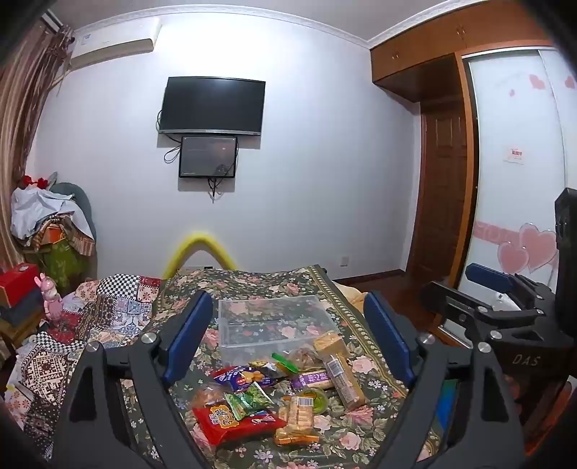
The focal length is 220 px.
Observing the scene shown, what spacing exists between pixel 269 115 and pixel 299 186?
0.599 m

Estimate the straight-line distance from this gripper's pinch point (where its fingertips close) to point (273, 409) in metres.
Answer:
0.312

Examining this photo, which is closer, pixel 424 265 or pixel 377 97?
pixel 377 97

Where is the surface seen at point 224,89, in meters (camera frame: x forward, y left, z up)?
(1.270, 0.450, 1.009)

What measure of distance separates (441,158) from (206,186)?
7.065 feet

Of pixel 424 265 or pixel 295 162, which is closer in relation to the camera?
pixel 295 162

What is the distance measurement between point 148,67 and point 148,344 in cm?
190.7

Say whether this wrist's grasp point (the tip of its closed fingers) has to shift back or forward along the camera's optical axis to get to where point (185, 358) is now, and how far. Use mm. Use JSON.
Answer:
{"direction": "back", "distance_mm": 49}

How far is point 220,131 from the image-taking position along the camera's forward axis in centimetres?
133.9

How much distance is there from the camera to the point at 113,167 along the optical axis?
1166 mm

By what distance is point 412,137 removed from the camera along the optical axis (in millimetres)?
2011

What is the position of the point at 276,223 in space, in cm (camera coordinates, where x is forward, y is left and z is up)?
(170.9, 9.6, 7.4)

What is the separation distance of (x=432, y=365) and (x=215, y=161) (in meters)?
1.514

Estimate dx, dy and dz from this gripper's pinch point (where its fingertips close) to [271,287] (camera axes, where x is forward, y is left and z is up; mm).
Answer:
(652, 65, -159)

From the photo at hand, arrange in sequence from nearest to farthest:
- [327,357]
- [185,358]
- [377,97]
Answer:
[185,358] < [327,357] < [377,97]

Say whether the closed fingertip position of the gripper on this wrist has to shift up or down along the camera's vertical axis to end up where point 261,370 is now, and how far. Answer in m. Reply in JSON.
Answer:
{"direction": "down", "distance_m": 0.220}

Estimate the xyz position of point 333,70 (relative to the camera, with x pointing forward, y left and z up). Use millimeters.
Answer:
(1542, -386, 1438)

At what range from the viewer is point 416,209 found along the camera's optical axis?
2126 millimetres

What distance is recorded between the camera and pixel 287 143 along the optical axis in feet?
5.203

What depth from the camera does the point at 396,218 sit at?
2.159 metres

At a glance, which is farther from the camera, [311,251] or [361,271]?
[361,271]

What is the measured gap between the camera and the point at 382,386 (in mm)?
333

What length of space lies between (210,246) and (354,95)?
177.8 centimetres

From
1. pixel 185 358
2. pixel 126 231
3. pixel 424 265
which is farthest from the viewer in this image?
pixel 424 265

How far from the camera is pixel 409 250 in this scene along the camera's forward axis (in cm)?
222.8

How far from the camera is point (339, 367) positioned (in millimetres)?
338

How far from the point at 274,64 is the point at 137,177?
1.343m
